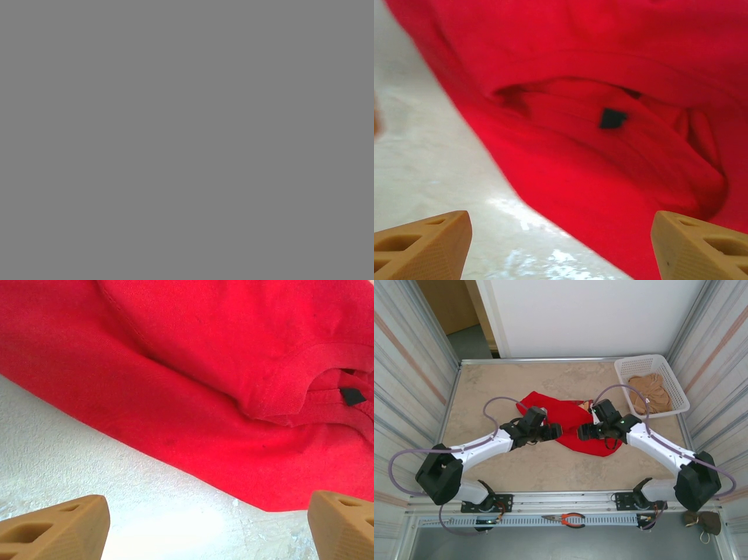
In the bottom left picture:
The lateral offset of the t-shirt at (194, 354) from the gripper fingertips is 0.7 cm left.
